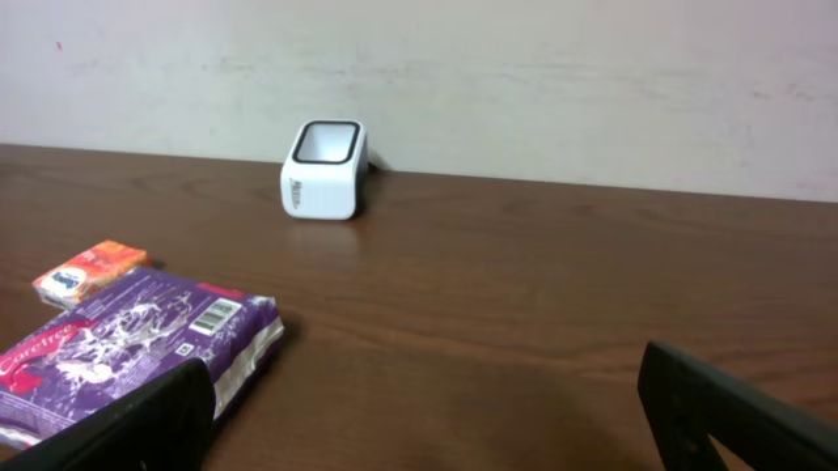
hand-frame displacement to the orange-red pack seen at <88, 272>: left by 0.29 meters / down by 0.11 meters / forward by 0.24 meters
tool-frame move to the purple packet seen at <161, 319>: left by 0.16 meters / down by 0.09 meters / forward by 0.15 meters
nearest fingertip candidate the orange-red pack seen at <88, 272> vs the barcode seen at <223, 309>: the barcode
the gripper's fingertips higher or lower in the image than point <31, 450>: higher
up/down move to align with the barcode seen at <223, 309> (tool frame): down by 0.09 meters
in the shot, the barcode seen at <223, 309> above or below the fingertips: above
